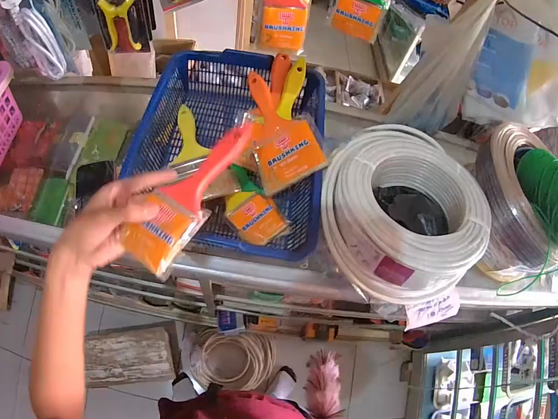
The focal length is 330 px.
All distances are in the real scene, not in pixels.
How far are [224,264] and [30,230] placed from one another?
367 millimetres

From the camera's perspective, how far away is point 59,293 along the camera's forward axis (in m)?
0.283

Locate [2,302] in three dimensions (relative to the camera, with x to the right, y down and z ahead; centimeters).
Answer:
(-134.2, 46.0, 113.9)

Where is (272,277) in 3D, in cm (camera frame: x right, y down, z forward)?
(-0.9, 9.9, 47.2)

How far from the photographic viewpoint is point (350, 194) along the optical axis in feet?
1.326

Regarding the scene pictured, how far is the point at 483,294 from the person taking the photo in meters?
0.511

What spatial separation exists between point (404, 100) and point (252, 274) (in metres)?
0.406

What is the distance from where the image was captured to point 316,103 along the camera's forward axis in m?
0.505

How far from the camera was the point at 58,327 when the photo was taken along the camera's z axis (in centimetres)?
28.3

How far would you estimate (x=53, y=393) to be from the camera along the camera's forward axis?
26.9 cm

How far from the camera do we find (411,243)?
0.360m

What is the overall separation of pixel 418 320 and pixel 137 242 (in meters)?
0.467

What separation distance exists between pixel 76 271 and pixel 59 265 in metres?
0.019

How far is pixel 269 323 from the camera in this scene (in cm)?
122.8

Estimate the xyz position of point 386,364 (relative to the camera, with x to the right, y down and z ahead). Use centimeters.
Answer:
(56.4, 77.4, 147.5)

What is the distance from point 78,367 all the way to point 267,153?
38.6 cm

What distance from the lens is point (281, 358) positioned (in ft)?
4.641
